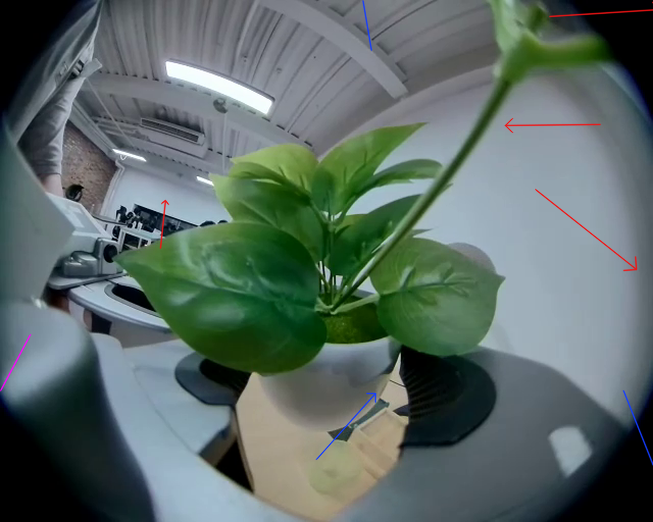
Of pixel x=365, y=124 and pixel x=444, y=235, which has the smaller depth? Pixel x=444, y=235
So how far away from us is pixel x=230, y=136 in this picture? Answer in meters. Approximately 2.00 m
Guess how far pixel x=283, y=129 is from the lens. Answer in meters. Approximately 1.83 m
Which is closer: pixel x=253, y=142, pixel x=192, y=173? Pixel x=253, y=142
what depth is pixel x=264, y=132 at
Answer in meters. Approximately 1.70 m
